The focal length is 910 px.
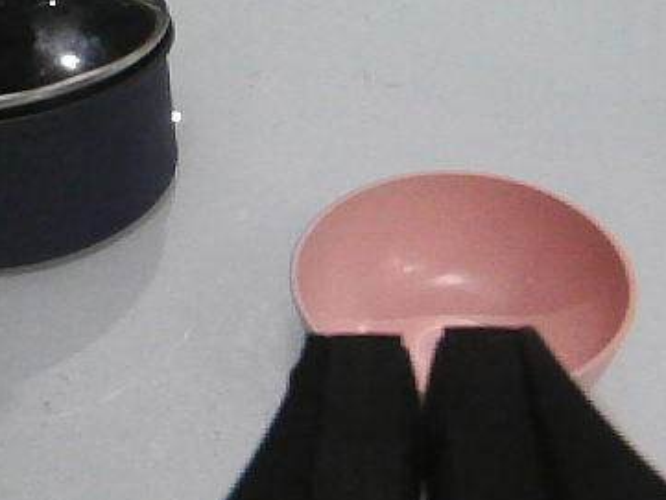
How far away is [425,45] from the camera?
0.64 metres

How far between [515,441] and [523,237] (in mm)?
317

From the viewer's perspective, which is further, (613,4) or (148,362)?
(613,4)

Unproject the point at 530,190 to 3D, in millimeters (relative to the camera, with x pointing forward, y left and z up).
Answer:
(399, -88, 26)

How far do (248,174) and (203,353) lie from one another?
0.442 feet

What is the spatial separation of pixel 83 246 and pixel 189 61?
20.7cm

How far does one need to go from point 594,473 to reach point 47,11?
42.1 centimetres

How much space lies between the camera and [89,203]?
17.18 inches

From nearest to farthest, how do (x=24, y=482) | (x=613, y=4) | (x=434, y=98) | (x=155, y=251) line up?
(x=24, y=482) → (x=155, y=251) → (x=434, y=98) → (x=613, y=4)

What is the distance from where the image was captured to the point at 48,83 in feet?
1.32

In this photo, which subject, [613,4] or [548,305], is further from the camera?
[613,4]

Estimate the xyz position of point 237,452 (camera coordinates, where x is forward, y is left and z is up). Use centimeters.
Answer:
(36.3, 3.6, -7.7)

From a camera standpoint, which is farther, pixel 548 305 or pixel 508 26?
pixel 508 26

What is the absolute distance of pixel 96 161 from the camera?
1.392 feet

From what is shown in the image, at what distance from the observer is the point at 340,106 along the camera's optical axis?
56.7 cm

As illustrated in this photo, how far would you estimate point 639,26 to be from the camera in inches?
25.97

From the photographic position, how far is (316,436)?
95 millimetres

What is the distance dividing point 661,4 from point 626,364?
1.330 feet

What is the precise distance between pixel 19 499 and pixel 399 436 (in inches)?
11.46

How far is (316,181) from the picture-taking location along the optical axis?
50.2cm

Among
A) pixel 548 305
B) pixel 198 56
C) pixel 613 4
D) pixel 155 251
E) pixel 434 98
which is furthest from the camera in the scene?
pixel 613 4

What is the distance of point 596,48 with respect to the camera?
630 millimetres

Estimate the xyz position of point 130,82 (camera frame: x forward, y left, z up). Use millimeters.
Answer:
(411, 91, 76)
